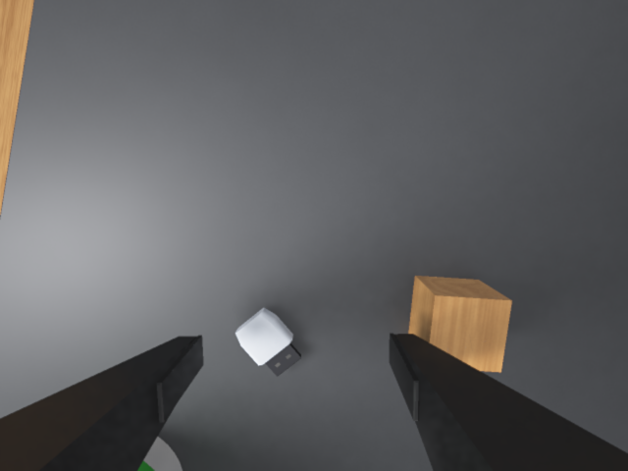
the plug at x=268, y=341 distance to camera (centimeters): 15.7
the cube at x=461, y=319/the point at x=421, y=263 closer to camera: cube at x=461, y=319
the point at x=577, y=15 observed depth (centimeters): 14.4
